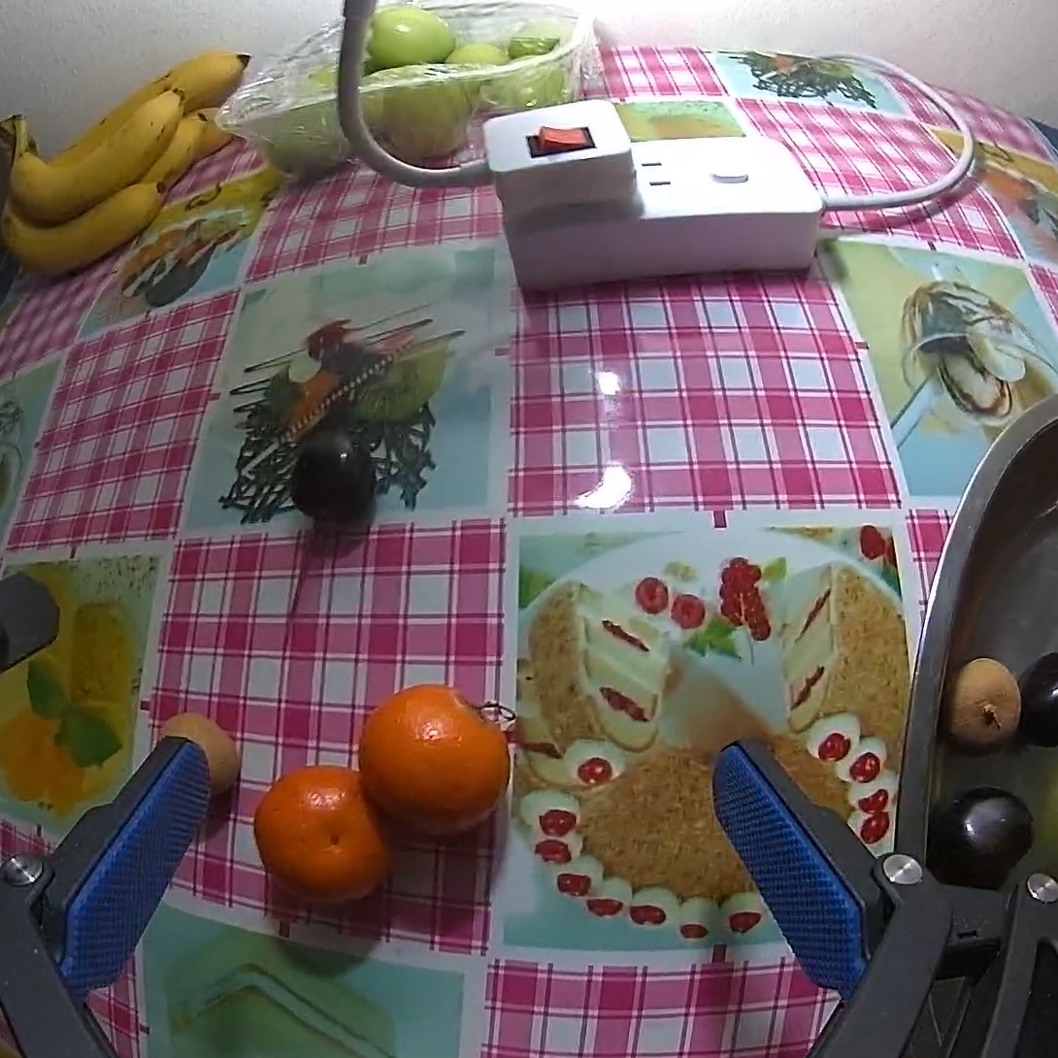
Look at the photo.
Q1. As a shutter curtain closes across the frame starting from the left, which is hidden last, the white power strip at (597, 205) or the tangerine at (430, 761)?
[A] the tangerine
[B] the white power strip
A1. B

Q2. Cropping slivers off the image's upper edge, which object is lost sooner, the white power strip or the tangerine at (430, 761)?
[A] the tangerine
[B] the white power strip
A2. B

Q3. If I put my fingers on the right side of the tangerine at (430, 761), from the camera's view, are they between the tangerine at (430, 761) and the white power strip?
[A] no
[B] yes
A3. B

Q4. Viewed upside down, would the white power strip look higher in the photo than the tangerine at (430, 761)?
[A] yes
[B] no
A4. B

